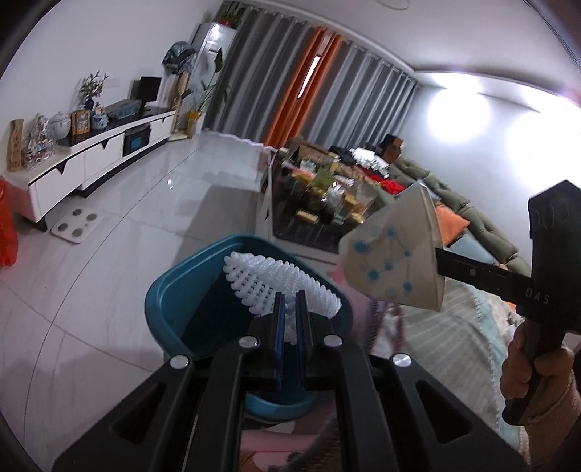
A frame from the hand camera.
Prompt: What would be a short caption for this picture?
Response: Gripper above a teal bin in a living room

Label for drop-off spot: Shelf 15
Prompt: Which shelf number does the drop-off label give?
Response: The label gives shelf 15.

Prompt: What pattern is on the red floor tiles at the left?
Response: The floor tiles are pale grey, not red.

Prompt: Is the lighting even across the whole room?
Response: No, the upper right has bright glare on the wall and ceiling while other parts are dimmer.

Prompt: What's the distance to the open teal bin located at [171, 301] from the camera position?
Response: approximately 0.195 m

